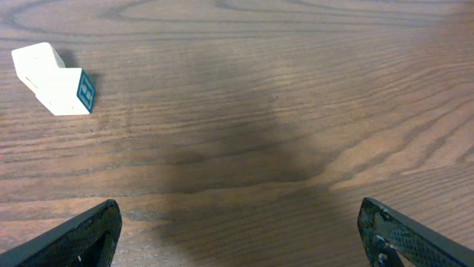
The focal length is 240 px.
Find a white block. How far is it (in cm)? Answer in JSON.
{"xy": [61, 86], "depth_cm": 19.6}
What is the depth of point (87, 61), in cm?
24.9
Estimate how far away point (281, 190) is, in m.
0.209
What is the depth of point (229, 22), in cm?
30.1
